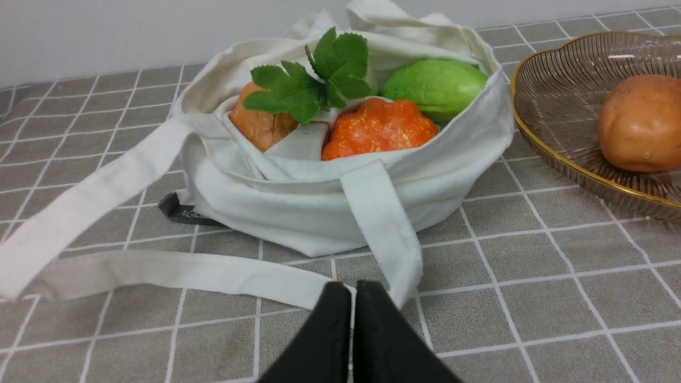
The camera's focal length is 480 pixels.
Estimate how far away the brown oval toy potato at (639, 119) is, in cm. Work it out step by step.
Real span ≈ 6.9 cm
Opposite edges: (639, 75), (639, 172)
Apparent span = 172 − 75 = 97 px
Depth = focal length × real span ÷ apparent span = 480 × 6.9 ÷ 97 = 34.1 cm
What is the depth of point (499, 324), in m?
0.273
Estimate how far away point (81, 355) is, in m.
0.266
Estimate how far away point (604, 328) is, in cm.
27.0
